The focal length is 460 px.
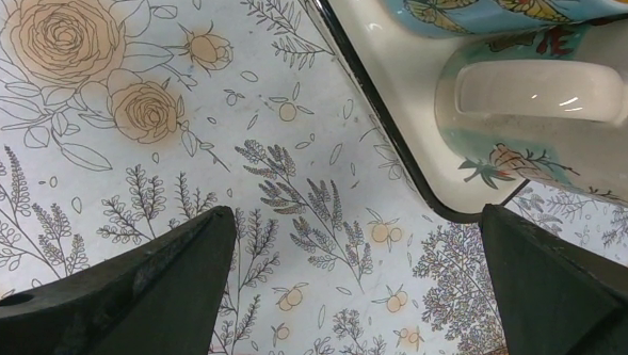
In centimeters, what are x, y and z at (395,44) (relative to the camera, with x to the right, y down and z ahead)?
(4.4, -7.2, 24.4)

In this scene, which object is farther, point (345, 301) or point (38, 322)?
point (345, 301)

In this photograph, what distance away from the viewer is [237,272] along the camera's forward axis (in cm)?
23.8

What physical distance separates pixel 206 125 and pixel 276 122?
1.33 inches

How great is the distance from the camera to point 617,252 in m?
0.361

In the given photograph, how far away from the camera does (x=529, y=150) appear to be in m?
0.200

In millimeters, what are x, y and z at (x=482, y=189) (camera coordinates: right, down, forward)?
(107, 7, 284)

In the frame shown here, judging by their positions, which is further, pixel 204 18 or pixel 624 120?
pixel 204 18

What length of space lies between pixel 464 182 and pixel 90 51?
21.0 centimetres

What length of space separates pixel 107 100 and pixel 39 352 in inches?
6.16

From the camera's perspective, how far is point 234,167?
0.748 feet

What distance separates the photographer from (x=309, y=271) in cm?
25.4

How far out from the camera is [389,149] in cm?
25.9

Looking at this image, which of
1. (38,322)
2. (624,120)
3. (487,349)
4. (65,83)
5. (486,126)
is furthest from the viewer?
(487,349)

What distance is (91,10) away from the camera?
0.636ft

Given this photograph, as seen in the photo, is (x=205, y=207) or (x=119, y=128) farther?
(x=205, y=207)

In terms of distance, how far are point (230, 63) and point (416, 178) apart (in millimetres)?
114

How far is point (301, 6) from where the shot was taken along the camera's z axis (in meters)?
0.225

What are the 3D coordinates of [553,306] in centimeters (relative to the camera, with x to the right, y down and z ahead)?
(4.9, 2.7, 9.1)

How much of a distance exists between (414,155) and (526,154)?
7.1cm

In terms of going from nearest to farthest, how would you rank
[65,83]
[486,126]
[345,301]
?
1. [65,83]
2. [486,126]
3. [345,301]

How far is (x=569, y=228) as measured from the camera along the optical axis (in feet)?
1.091

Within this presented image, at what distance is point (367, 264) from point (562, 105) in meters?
0.155
